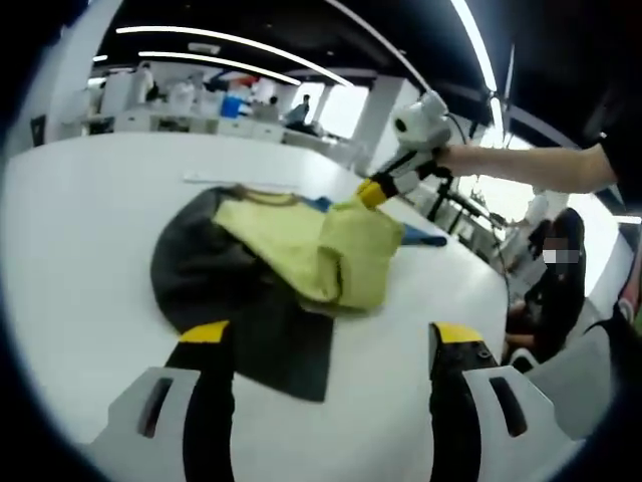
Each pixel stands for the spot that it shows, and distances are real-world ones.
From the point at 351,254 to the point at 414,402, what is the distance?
0.536 ft

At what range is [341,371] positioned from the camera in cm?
15.5

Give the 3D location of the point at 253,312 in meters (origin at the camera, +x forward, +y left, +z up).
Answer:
(0.170, 0.066, -0.066)

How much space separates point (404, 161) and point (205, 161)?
475mm

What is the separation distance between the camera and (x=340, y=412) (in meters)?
0.12

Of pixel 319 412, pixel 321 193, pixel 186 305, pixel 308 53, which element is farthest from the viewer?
pixel 308 53

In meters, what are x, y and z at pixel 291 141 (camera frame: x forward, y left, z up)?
(2.470, 0.477, 1.203)

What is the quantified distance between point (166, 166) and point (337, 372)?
51.5 cm

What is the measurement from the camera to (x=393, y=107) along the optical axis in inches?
136.25

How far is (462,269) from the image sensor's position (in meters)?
0.45

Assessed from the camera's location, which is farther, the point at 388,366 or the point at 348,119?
the point at 348,119

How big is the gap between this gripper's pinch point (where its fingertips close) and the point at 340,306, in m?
0.10

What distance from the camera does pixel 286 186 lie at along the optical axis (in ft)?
1.63

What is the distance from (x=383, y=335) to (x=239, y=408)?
0.523 feet

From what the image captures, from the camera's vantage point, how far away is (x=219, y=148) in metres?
0.61

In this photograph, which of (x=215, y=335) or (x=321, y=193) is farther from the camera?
(x=321, y=193)

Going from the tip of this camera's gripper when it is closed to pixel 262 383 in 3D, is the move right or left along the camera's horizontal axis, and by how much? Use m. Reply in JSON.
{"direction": "left", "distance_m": 0.046}

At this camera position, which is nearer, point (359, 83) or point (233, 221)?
point (233, 221)

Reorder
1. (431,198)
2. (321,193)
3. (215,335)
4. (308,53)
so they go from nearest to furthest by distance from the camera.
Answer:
(215,335)
(321,193)
(431,198)
(308,53)

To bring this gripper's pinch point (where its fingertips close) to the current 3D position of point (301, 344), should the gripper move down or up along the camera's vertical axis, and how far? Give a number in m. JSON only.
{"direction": "down", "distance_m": 0.040}

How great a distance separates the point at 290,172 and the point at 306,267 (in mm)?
469

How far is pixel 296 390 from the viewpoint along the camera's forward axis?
0.13 m

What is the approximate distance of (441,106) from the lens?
21.6 centimetres

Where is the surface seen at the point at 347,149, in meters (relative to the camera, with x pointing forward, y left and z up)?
(2.516, -0.229, 1.098)

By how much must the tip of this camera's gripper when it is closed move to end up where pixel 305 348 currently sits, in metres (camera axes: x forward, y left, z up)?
(0.036, 0.017, -0.043)

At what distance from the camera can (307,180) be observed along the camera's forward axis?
599 mm
